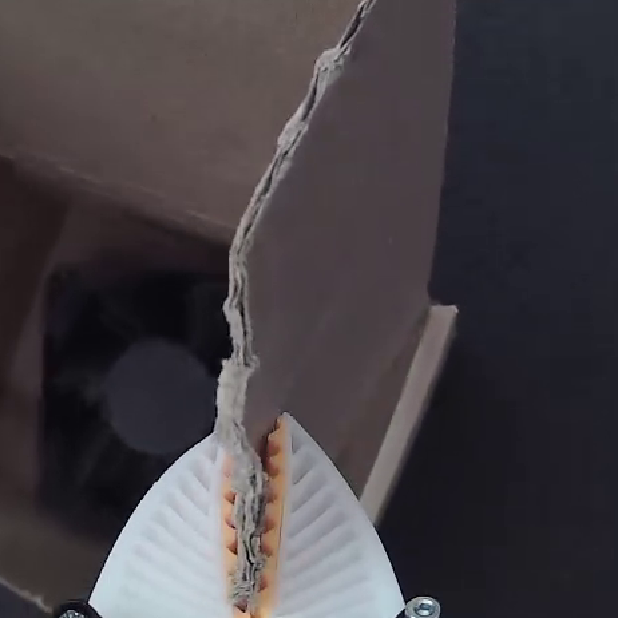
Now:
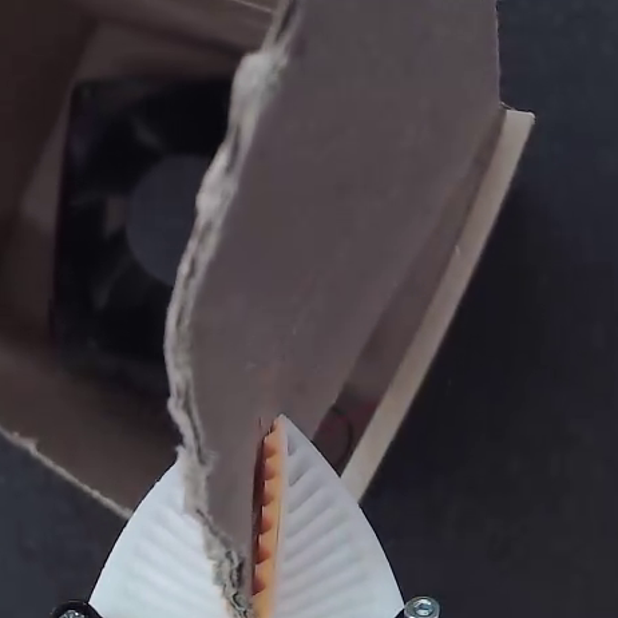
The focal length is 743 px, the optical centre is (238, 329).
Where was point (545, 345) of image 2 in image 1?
[479, 511]
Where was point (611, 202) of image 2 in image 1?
[546, 378]
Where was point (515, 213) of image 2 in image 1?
[455, 394]
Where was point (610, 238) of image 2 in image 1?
[543, 411]
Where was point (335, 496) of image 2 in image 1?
moved
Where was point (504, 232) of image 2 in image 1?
[444, 412]
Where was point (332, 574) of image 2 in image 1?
moved
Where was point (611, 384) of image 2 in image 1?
[541, 540]
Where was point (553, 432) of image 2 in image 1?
[486, 584]
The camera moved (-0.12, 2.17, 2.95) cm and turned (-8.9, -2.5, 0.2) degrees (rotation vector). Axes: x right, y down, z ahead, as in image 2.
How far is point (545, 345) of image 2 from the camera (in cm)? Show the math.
Same point in image 1: (479, 511)
Lens distortion: too large to triangulate
Estimated depth: about 22.3 cm
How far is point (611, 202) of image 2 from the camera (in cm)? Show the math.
Same point in image 1: (546, 378)
Lens distortion: too large to triangulate
Estimated depth: about 21.3 cm
